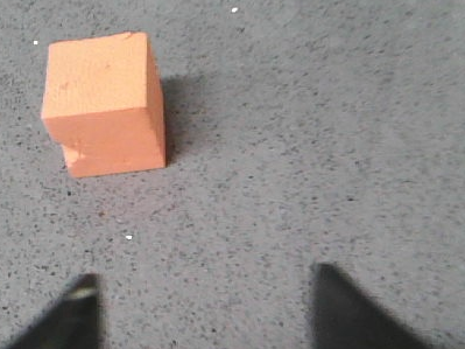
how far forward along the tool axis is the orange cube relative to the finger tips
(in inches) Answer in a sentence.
Depth-wise, along the approach, the orange cube lies in front of the fingers by 8.1in.
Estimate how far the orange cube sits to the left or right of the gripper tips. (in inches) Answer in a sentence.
The side offset from the fingertips to the orange cube works out to 2.3in left.
